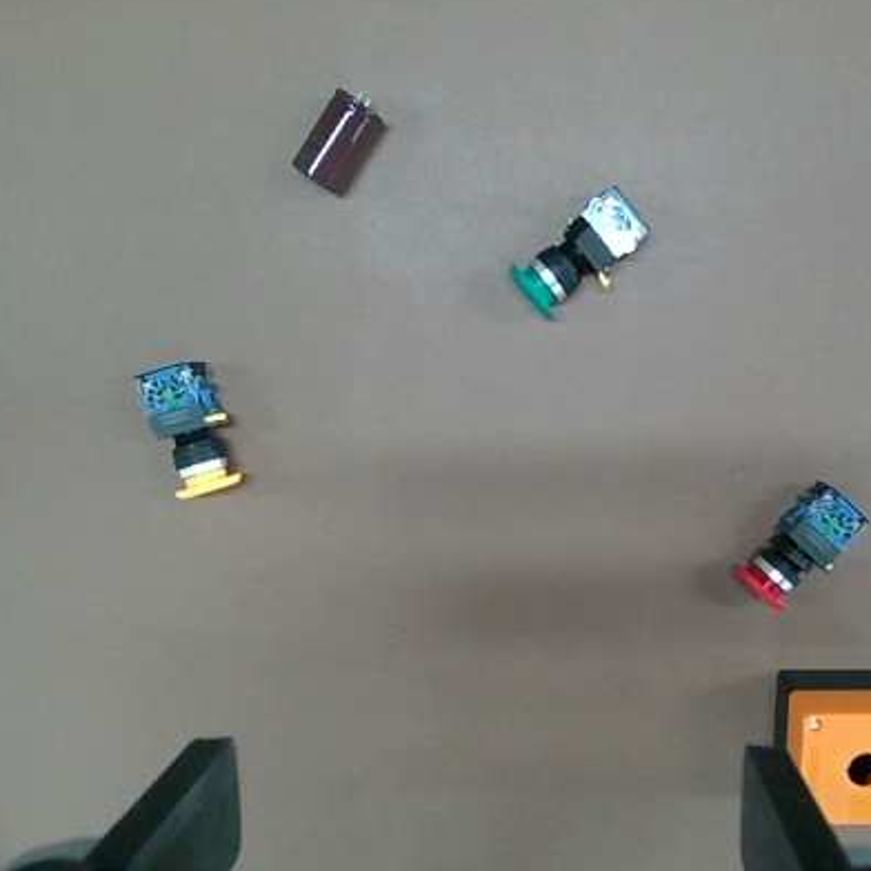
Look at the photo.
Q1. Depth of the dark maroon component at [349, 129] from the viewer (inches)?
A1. I'd estimate 18.9 inches.

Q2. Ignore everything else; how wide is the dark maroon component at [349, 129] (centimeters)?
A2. It's about 3.1 centimeters across.

